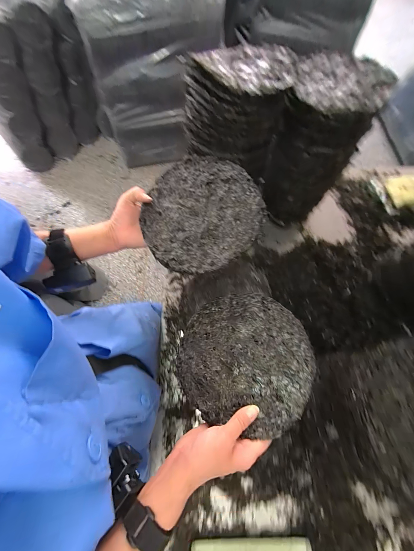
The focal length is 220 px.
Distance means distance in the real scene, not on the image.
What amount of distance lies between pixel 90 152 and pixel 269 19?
1.780 meters

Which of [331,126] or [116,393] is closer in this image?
[116,393]

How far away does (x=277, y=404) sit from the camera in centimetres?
28.6

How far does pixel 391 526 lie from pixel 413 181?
36.32 inches

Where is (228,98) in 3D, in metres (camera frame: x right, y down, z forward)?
(0.038, -0.308, 0.375)

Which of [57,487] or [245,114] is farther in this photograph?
[245,114]

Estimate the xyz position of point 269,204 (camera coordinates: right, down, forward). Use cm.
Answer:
(19.4, -22.0, 67.0)

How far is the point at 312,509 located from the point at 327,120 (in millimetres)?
782

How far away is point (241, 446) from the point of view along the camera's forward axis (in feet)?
0.864

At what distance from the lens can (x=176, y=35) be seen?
4.198 feet

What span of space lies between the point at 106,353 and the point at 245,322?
21.1 centimetres

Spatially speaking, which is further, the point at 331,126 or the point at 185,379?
the point at 331,126

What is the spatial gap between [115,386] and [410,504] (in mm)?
364

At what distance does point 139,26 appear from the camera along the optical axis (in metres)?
1.260

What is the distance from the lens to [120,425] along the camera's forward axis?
28.7 centimetres

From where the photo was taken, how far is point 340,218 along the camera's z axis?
0.747 meters

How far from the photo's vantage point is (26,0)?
135.6cm

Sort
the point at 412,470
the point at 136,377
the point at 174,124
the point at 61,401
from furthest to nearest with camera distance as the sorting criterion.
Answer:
the point at 174,124
the point at 136,377
the point at 412,470
the point at 61,401

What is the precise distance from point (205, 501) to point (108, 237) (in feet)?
1.863

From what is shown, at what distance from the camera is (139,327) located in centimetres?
40.5

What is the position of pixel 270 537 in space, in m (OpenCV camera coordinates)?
(0.124, 0.510, 0.420)

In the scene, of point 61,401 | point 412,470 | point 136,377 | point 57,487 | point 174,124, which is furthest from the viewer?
point 174,124

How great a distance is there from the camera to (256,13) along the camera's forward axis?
60.49 inches
